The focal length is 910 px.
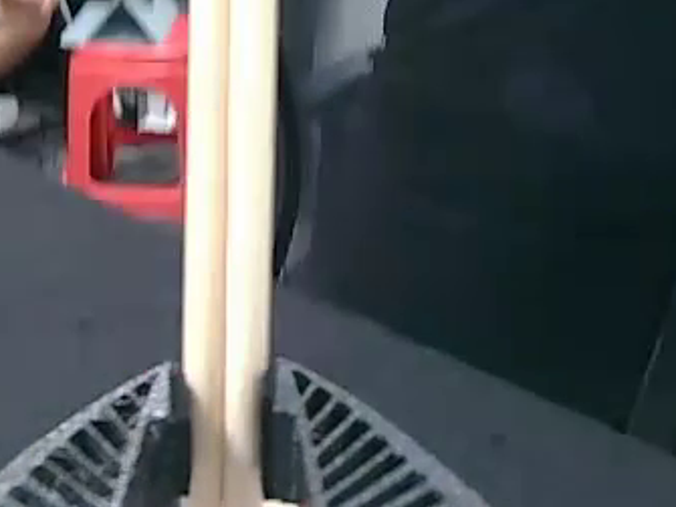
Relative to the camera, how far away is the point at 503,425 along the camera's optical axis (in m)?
0.436

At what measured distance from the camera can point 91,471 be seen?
10.3 centimetres

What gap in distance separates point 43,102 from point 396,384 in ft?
4.803

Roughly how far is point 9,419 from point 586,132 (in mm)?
374

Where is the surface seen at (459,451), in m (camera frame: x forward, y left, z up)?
(0.421, -0.054, -0.089)

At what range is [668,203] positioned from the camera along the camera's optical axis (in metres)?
0.578

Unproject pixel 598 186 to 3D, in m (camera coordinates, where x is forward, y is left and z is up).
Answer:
(0.591, -0.163, 0.042)

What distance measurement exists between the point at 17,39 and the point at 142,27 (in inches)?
8.88

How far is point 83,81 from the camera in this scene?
55.38 inches

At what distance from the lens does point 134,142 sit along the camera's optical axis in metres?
1.655

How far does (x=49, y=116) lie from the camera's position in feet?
5.832

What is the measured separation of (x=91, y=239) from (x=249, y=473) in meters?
0.400

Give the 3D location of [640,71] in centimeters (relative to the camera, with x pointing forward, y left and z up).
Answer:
(53.1, -17.1, 10.3)

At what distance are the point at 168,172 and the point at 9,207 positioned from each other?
1095 millimetres

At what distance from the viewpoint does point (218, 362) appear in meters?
0.130

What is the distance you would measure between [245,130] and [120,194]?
4.665 feet

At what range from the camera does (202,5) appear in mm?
120

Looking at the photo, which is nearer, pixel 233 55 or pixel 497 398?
pixel 233 55

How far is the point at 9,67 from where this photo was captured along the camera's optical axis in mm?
1545
